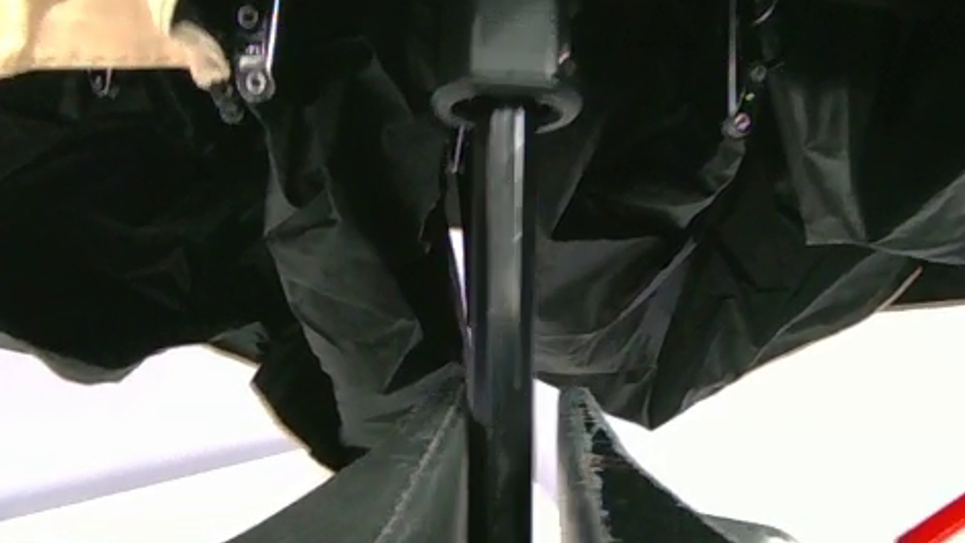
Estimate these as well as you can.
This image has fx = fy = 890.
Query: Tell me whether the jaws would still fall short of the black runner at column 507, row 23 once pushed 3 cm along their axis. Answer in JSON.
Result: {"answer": false}
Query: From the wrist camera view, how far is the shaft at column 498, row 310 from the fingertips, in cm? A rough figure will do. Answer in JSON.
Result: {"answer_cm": 3}
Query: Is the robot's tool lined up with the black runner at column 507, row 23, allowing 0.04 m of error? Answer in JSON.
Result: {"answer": false}
